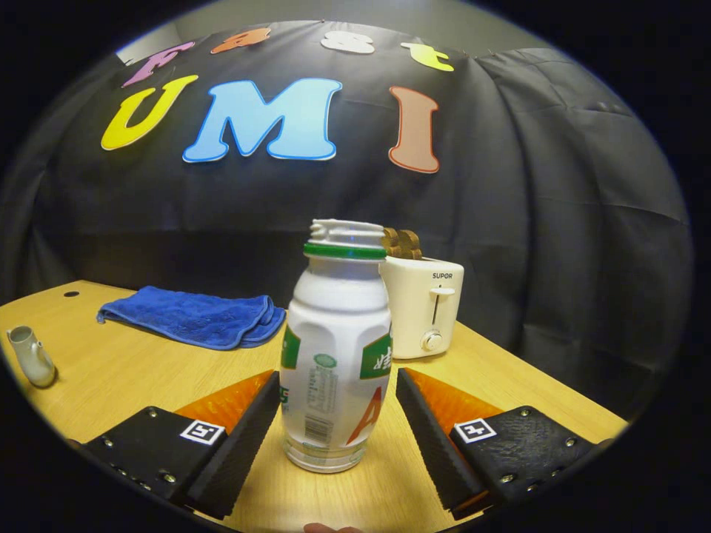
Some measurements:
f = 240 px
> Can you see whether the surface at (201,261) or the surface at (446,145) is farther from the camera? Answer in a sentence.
Of the pair the surface at (201,261) and the surface at (446,145), the one farther out is the surface at (446,145).
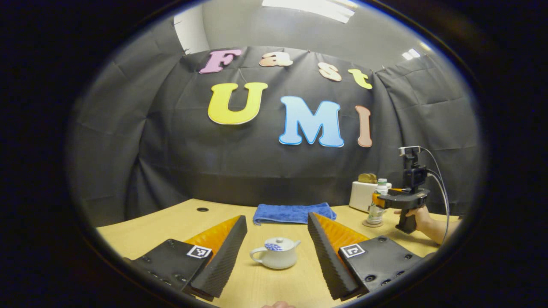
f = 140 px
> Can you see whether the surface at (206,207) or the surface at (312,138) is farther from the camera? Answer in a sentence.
Of the pair the surface at (206,207) and the surface at (312,138), the one farther out is the surface at (312,138).
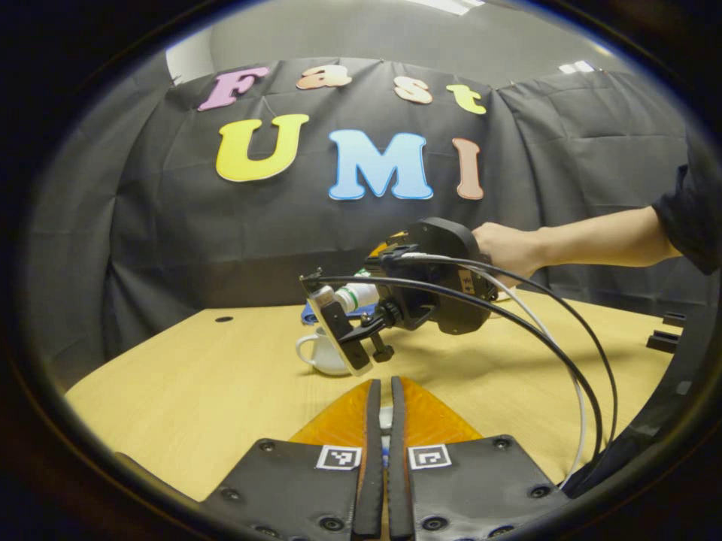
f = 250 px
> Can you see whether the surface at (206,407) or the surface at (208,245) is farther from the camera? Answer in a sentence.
Of the pair the surface at (206,407) and the surface at (208,245), the one farther out is the surface at (208,245).
